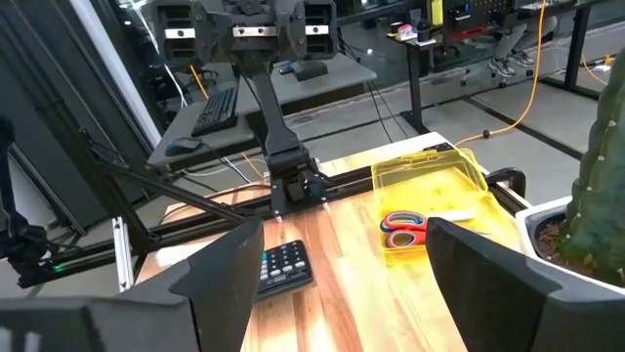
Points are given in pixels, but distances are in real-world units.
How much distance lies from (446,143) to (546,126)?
2.144 m

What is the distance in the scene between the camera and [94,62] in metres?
2.736

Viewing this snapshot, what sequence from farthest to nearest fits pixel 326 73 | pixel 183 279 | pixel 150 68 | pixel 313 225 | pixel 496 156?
pixel 150 68 > pixel 496 156 > pixel 326 73 > pixel 313 225 > pixel 183 279

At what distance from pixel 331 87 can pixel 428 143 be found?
1.172 ft

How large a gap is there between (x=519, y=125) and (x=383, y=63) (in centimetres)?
161.0

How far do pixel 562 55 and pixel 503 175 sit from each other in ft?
11.430

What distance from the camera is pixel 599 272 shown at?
29.4 cm

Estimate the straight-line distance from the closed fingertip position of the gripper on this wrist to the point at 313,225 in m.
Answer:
0.552

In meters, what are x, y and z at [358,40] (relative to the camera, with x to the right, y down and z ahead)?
(0.432, -1.452, 3.399)

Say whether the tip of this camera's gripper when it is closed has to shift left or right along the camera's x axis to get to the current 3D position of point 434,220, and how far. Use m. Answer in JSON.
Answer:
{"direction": "right", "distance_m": 0.027}

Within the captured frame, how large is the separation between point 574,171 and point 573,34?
4.741 feet

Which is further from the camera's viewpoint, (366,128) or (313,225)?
(366,128)

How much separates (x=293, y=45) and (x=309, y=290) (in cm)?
36.9

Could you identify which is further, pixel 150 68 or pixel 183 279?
pixel 150 68

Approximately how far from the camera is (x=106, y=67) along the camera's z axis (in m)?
2.867

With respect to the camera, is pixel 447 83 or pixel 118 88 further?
pixel 447 83

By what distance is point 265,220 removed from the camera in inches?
27.70

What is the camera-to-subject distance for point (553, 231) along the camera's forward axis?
13.57 inches

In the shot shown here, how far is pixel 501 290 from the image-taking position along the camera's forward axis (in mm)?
68

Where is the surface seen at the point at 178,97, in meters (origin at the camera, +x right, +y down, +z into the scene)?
(-1.524, -0.850, 3.420)

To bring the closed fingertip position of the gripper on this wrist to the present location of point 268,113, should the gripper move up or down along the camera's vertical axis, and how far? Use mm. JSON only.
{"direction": "up", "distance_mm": 142}

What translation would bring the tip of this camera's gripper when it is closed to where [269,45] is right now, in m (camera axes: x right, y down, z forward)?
(-0.067, -0.166, 0.249)

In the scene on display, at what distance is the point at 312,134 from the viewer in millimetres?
3194

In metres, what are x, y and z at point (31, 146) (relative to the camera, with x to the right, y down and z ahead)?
(-2.151, -0.222, 2.348)

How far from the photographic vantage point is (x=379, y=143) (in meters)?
2.727

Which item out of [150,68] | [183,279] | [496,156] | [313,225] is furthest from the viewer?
[150,68]

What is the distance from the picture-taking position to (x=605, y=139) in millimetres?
250
